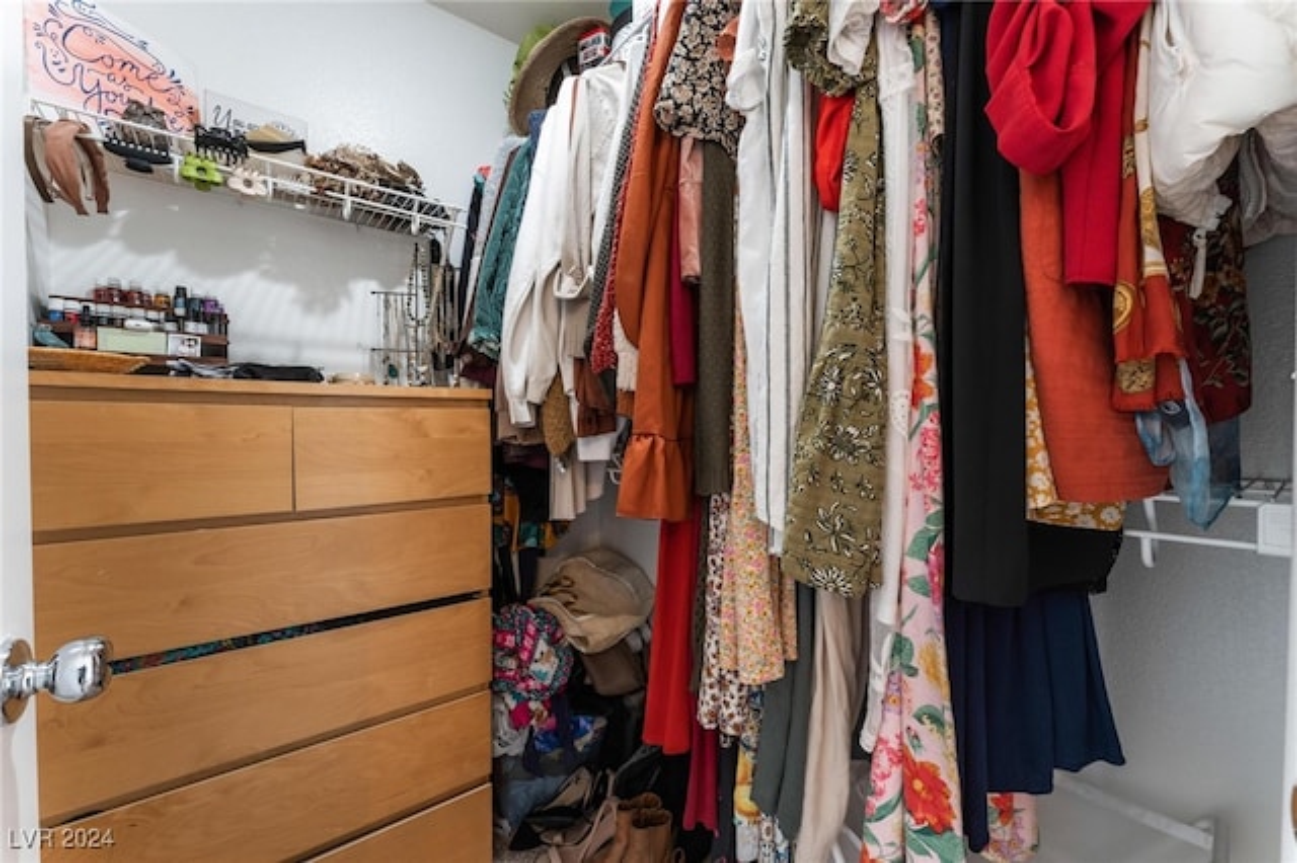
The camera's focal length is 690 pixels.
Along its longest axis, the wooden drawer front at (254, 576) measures 0.72 m.
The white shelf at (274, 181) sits 1.35 m from the camera.
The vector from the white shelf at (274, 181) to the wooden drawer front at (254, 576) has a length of 0.77 m.
